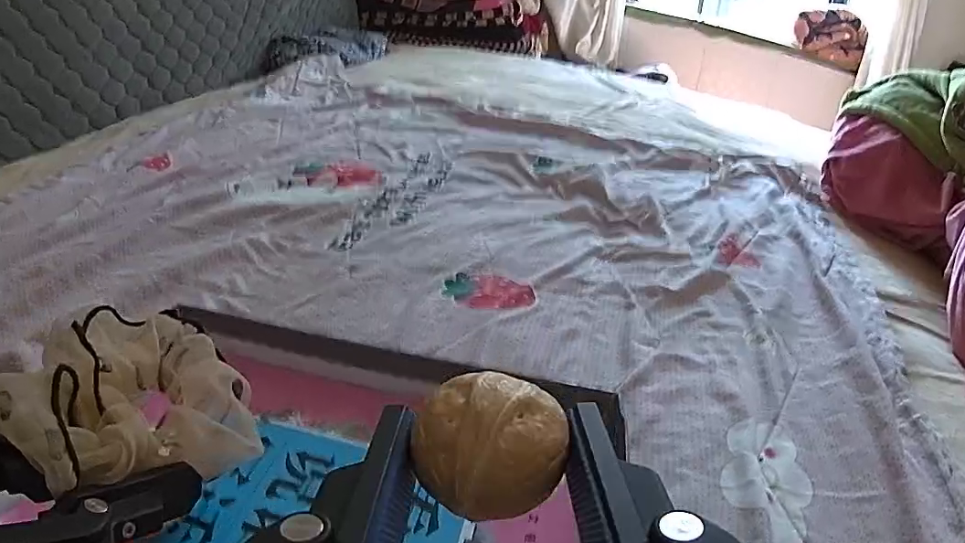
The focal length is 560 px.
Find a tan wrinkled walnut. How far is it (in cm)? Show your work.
Location: (489, 444)
Endpoints: (413, 424), (563, 471)
Size in pixels = √((563 - 413)² + (471 - 424)²) = 157 px
Actual size ≈ 3.1 cm
Distance from the camera = focal length · actual size / size in pixels = 560 · 3.1 / 157 = 11.1 cm
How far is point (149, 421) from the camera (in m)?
0.153
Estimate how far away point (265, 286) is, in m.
0.435
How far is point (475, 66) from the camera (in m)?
1.451
